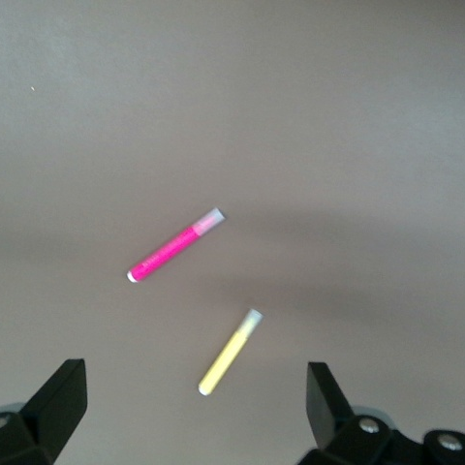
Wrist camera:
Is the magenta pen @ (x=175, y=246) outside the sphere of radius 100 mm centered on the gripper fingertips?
Yes.

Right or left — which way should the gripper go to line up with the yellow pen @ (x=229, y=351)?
Right.

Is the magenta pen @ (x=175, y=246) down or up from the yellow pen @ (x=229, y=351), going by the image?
Up.

